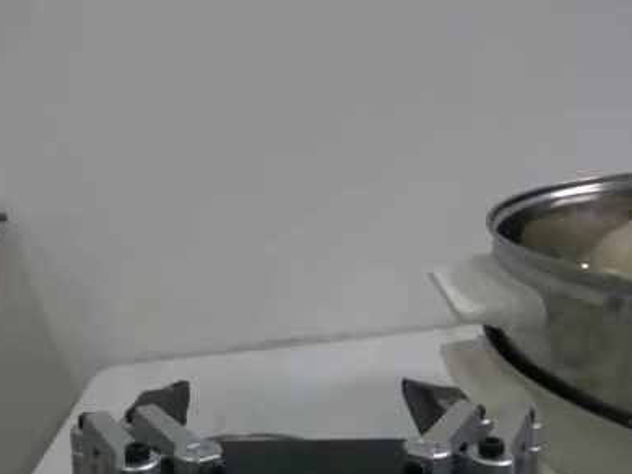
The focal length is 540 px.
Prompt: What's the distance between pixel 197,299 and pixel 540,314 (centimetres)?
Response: A string stretched from pixel 197,299 to pixel 540,314 would measure 48.9 centimeters.

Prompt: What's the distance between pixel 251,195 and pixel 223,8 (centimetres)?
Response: A string stretched from pixel 251,195 to pixel 223,8 would measure 21.5 centimeters.

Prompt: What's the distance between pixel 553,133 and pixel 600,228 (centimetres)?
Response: A string stretched from pixel 553,133 to pixel 600,228 would measure 25.7 centimeters.

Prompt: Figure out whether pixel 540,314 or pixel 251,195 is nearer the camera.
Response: Of pixel 251,195 and pixel 540,314, the lower depth value goes to pixel 540,314.

